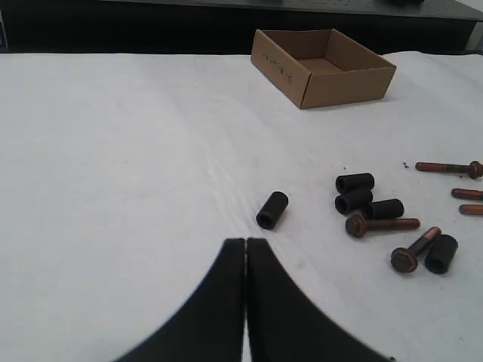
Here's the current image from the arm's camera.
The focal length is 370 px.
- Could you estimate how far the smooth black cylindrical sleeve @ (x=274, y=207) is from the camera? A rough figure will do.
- Close to 31 cm.
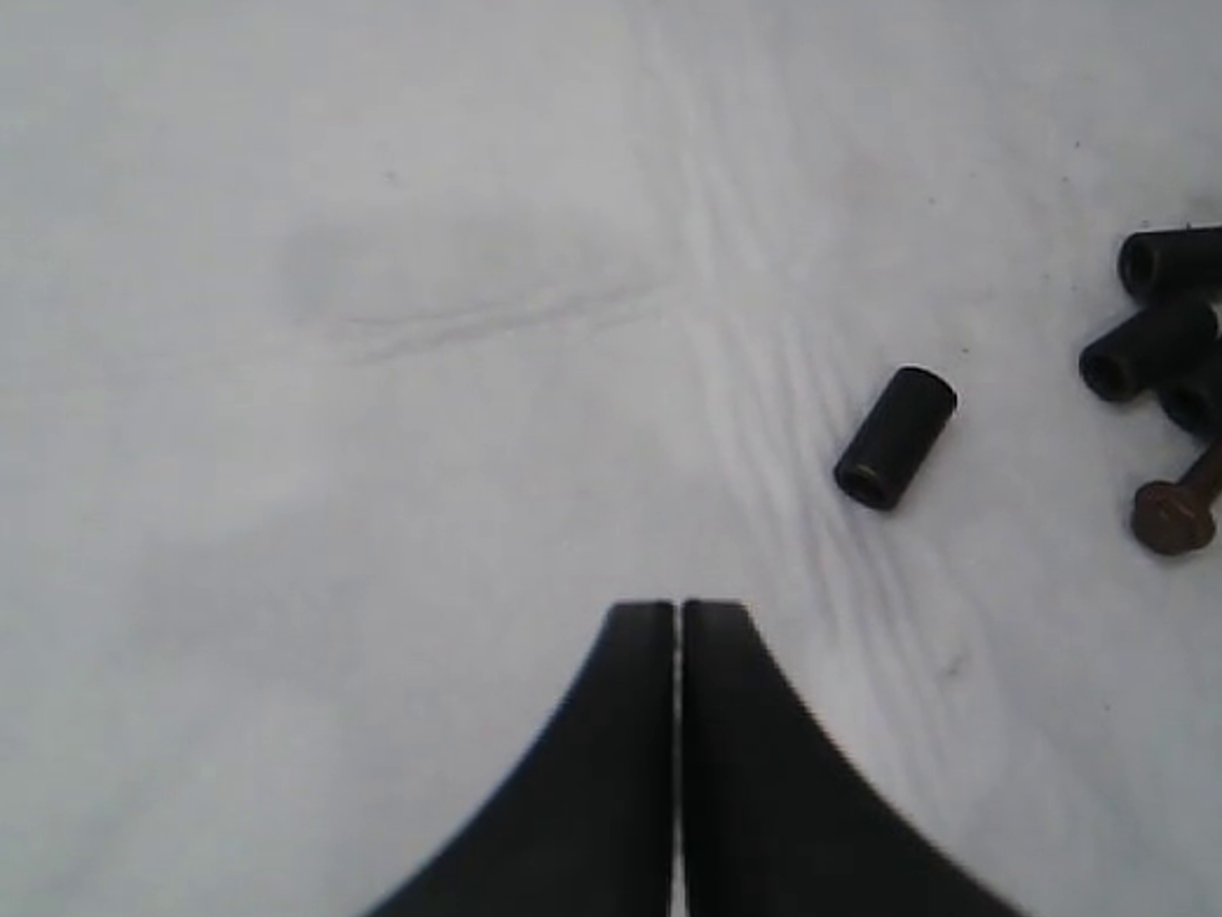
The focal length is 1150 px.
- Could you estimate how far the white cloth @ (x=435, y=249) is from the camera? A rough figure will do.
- Close to 29 cm.
